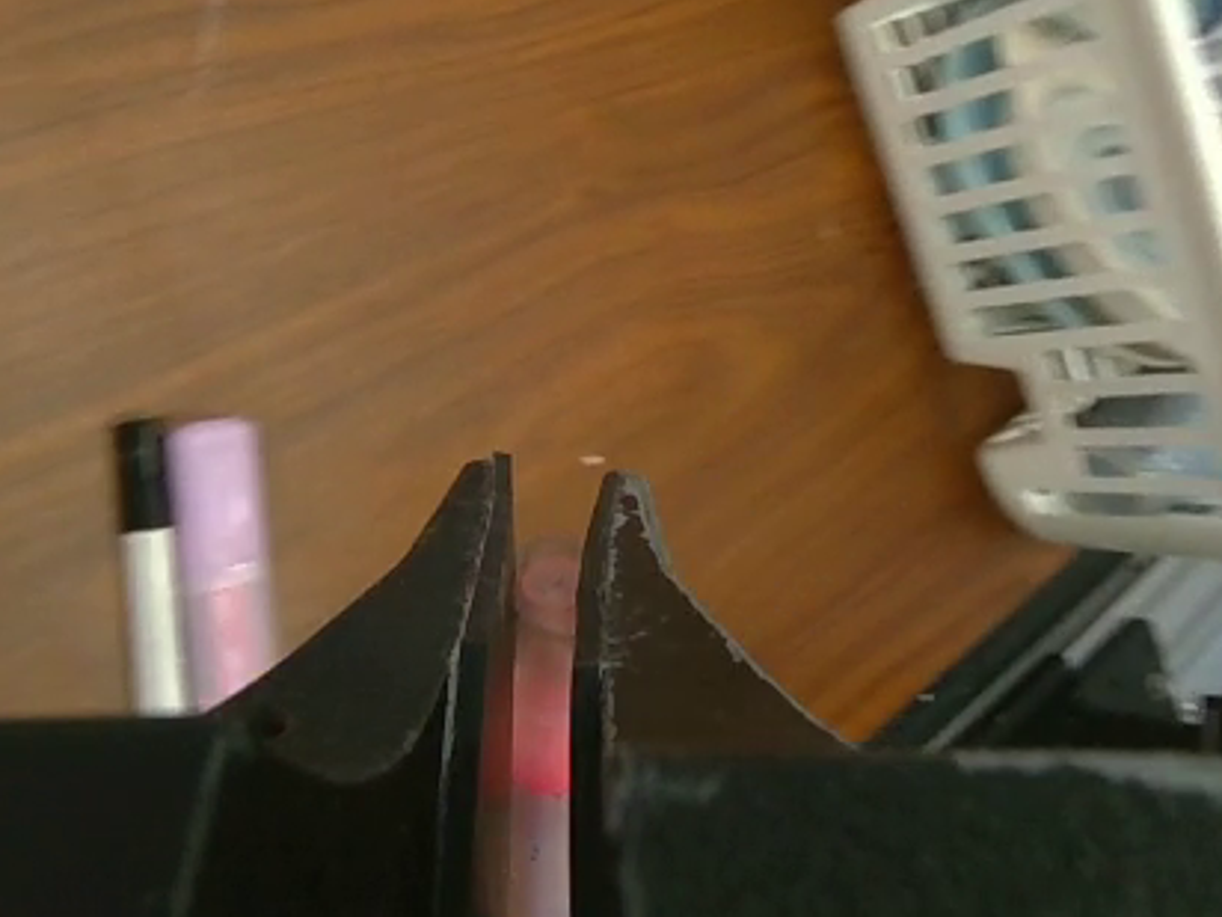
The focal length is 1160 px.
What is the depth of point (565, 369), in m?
0.41
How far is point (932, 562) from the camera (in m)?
0.52
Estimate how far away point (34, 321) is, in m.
0.31
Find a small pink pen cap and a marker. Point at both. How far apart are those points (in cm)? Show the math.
Small pink pen cap: pixel (218, 470), depth ≈ 31.5 cm
Marker: pixel (149, 544), depth ≈ 30.8 cm
Offset across the image ≈ 2.5 cm
Depth offset = 31.5 − 30.8 = 0.7 cm
Straight-line distance = √(offset across the image² + depth offset²) = √(2.5² + 0.7²) = 2.6 cm
